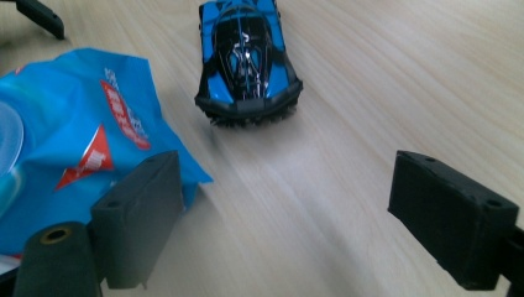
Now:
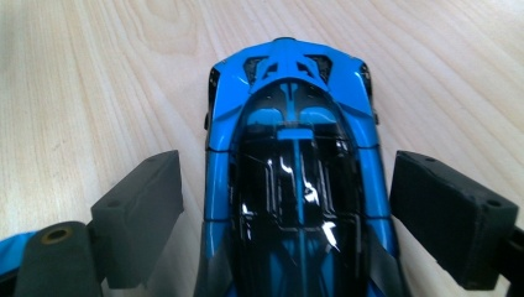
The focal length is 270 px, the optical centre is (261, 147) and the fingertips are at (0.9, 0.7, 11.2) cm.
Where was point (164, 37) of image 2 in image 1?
[171, 7]
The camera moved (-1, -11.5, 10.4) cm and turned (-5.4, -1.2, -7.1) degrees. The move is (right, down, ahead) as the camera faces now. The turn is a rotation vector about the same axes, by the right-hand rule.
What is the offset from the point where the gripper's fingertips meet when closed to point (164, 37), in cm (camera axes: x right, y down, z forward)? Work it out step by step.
Match in image 1: (171, 7)
Lens distortion: small
With the camera's turn undone = (171, 7) rotated by (5.4, 1.2, 7.1) degrees = (193, -36)
Parallax in y = -36 - 37 = -73 px
Pixels from centre = -36 - 147 = -183 px
Depth = (focal length · move down - pixels from centre · move ahead) / parallax = (270 · (-11.5) - (-183) · 10.4) / (-73) = (-3105 - (-1903.2)) / (-73) = -1201.8 / (-73) = 16.5 cm
Right of the camera = (x - centre x) · depth / focal length = (164 - 261) · 16.5 / 270 = -5.9 cm
Down from the camera = (y - centre y) · depth / focal length = (37 - 147) · 16.5 / 270 = -6.7 cm
Offset = (right, down, depth) - fingertips = (-5.9, -6.7, 16.5) - (0.9, 0.7, 11.2) = (-6.8, -7.4, 5.3) cm
Would the fingertips close on that exact spot? no
